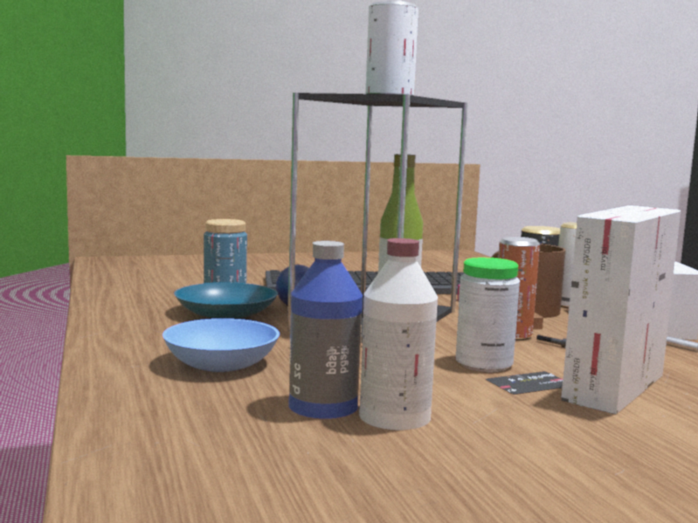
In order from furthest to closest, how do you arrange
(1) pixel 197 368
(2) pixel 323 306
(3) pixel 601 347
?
(1) pixel 197 368 > (3) pixel 601 347 > (2) pixel 323 306

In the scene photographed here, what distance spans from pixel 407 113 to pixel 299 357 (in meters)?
0.348

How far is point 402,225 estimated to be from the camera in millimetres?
944

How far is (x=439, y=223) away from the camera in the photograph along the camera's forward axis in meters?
1.767

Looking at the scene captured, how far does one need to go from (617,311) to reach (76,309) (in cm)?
75.0

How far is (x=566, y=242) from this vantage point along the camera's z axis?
1217 millimetres

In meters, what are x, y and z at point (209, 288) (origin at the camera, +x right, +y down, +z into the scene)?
(-0.213, 0.041, 1.174)

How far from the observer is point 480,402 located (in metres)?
0.795

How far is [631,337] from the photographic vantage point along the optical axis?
0.778 metres

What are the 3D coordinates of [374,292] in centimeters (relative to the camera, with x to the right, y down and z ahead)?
(2.3, 2.8, 71.0)

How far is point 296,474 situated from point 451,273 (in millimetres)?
835

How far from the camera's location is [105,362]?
2.883 ft

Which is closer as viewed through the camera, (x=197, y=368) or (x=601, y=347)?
(x=601, y=347)

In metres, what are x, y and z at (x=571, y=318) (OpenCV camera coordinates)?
(0.228, 0.058, 0.789)

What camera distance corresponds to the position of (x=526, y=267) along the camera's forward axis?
101.2 cm

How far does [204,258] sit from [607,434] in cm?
69.5

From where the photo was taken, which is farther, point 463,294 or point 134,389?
point 463,294

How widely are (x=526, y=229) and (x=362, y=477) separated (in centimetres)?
81.8

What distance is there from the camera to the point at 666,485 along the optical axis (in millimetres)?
619

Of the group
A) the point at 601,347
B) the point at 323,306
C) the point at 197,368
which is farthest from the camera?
the point at 197,368

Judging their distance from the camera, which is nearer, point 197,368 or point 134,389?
point 134,389

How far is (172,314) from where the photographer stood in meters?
1.105

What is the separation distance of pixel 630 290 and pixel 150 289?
2.586ft
